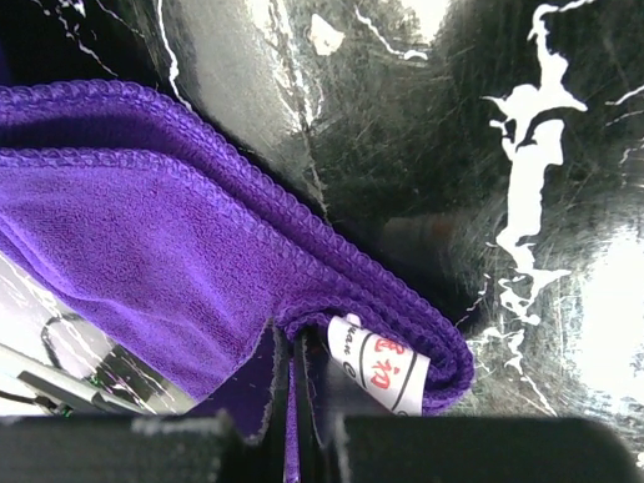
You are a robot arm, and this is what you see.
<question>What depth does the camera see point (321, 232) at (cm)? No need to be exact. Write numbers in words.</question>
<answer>Twelve centimetres.</answer>
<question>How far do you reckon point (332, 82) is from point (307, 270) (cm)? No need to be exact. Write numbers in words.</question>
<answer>Five centimetres.</answer>
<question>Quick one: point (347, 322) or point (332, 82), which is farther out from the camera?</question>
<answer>Point (347, 322).</answer>
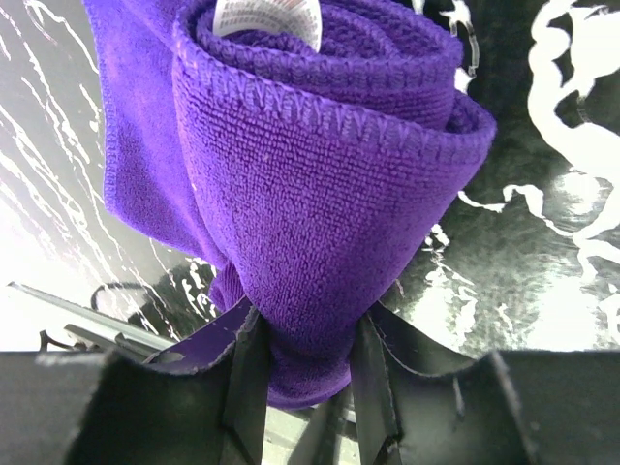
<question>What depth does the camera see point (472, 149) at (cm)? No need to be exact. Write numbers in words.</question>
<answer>Seven centimetres.</answer>
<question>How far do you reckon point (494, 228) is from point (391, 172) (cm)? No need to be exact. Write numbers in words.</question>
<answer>Seven centimetres.</answer>
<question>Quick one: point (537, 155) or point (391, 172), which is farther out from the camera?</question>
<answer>Point (537, 155).</answer>
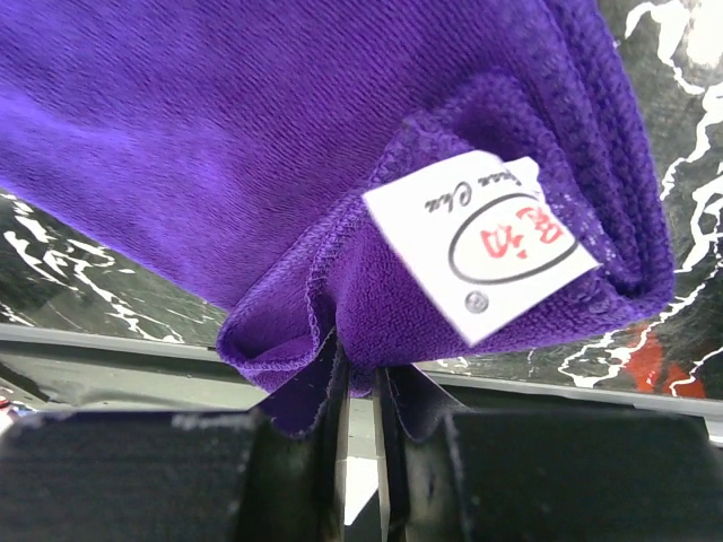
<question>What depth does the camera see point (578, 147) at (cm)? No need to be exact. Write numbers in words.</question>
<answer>Nine centimetres.</answer>
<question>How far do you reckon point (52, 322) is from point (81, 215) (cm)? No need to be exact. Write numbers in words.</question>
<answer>Fourteen centimetres.</answer>
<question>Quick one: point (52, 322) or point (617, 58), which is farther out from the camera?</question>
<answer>Point (52, 322).</answer>
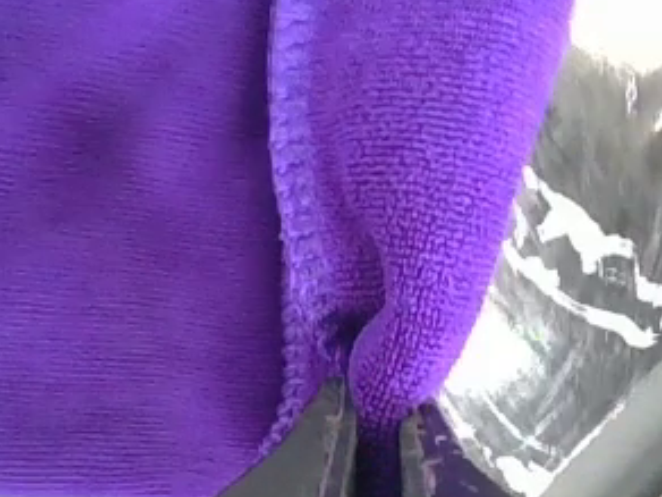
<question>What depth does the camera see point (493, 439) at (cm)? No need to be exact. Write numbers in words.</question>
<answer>Nineteen centimetres.</answer>
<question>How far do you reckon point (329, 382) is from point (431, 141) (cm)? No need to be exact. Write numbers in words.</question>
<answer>Four centimetres.</answer>
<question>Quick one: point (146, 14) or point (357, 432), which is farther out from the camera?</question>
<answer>Point (146, 14).</answer>
